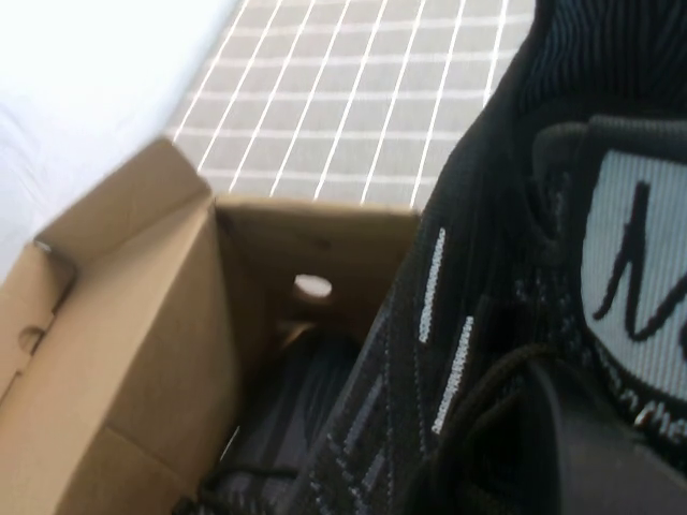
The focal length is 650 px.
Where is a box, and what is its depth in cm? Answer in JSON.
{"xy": [148, 303], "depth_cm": 33.7}
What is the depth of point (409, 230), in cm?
32.0
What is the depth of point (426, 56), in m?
0.58
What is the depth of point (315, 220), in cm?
33.8
